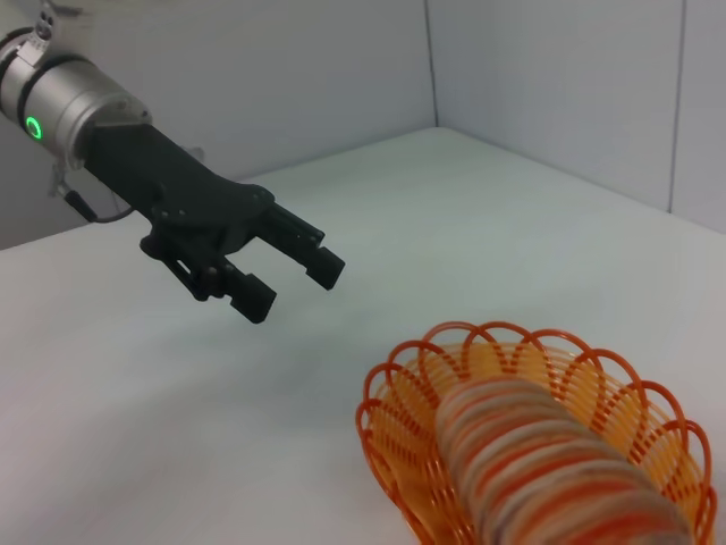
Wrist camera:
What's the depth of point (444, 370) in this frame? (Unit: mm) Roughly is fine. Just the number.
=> 385
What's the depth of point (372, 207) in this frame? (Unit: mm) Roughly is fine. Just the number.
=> 664
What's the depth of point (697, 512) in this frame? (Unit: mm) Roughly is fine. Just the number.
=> 263
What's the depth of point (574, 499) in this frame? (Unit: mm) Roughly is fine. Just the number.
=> 234
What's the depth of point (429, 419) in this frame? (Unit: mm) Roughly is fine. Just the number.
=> 370
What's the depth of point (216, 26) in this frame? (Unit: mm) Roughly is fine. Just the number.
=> 711
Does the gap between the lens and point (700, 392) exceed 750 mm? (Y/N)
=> N
